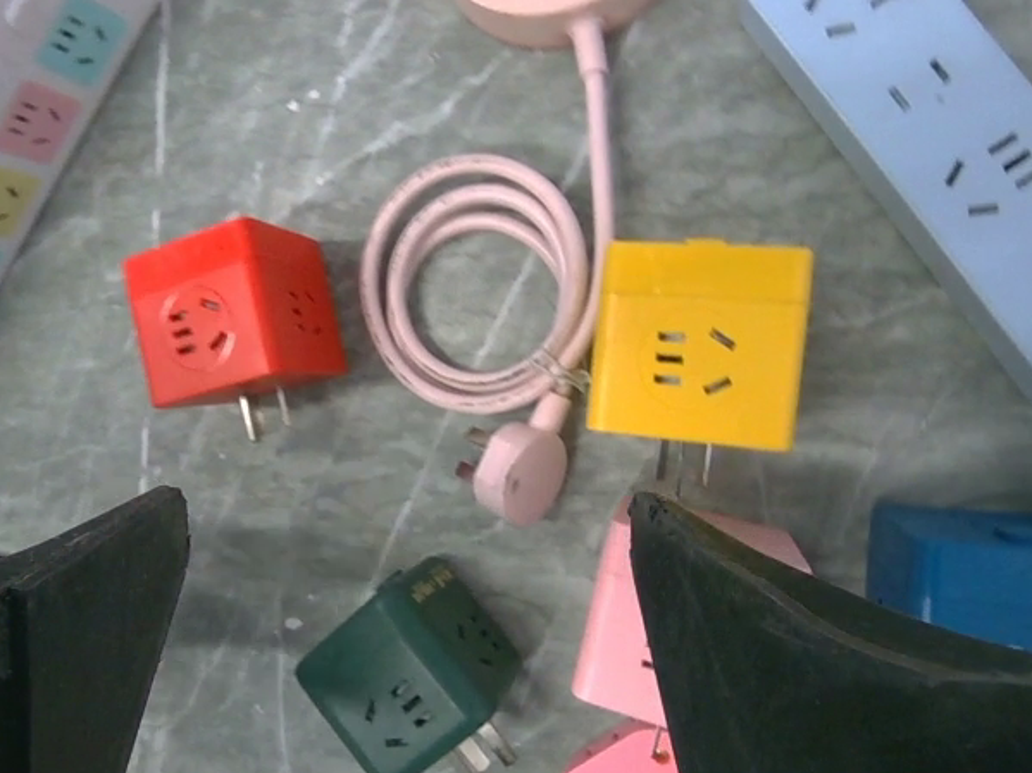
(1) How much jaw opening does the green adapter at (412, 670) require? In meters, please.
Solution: approximately 0.071 m
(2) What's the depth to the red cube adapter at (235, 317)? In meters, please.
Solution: approximately 0.268 m
